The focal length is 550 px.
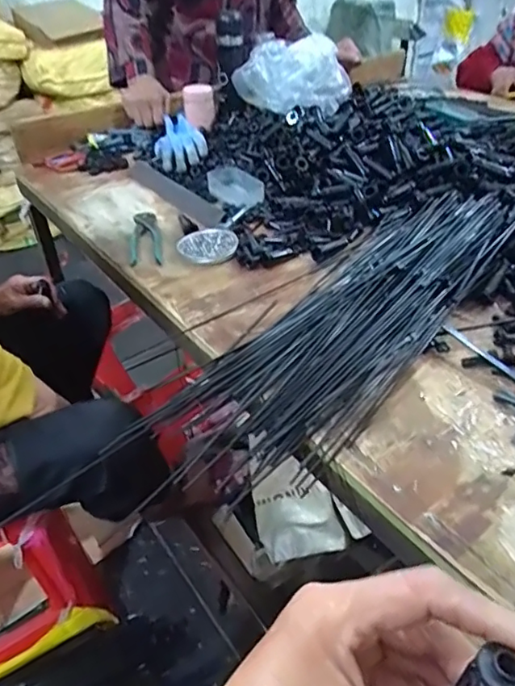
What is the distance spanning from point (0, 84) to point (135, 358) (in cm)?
124.5

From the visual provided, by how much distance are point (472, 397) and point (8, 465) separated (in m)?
0.542

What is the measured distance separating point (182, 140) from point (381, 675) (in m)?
0.964

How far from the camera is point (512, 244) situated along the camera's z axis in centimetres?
71.1

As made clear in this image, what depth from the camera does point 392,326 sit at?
61.3 centimetres

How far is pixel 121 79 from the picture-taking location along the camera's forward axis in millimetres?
1202

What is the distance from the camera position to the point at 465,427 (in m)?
0.528

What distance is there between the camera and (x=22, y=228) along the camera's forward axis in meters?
2.242

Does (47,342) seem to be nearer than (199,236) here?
No

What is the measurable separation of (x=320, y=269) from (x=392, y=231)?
0.440ft

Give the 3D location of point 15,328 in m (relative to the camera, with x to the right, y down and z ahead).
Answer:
(-0.414, -0.024, 0.943)

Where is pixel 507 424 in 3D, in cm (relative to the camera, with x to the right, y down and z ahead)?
(23.9, 7.8, 52.7)

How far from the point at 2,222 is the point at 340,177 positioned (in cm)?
173.5

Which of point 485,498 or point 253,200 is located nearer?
point 485,498

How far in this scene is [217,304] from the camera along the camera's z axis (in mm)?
706

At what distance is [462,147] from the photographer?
35.53 inches

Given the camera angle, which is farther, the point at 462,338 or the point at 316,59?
the point at 316,59

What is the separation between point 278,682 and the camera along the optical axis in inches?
8.13

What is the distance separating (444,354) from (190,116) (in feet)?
2.541

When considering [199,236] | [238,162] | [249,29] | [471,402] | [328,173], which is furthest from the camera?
[249,29]

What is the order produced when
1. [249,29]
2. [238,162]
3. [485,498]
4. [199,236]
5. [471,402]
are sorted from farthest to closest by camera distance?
[249,29]
[238,162]
[199,236]
[471,402]
[485,498]

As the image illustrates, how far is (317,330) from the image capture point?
2.025ft

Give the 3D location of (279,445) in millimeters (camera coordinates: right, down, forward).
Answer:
(21, 96, 513)
